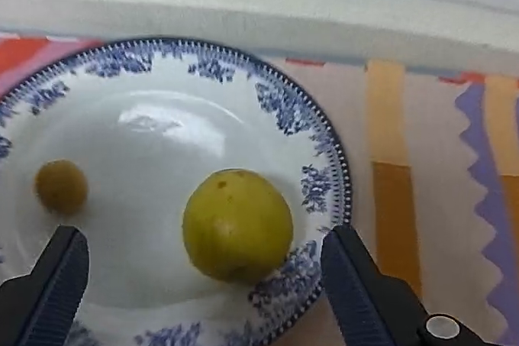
Q: How far away from the viewer does the larger fruit seen at <234, 221> sit (cm)?
A: 18.8 cm
Q: how wide is the larger fruit seen at <234, 221>, more than 3.5 cm?
A: yep
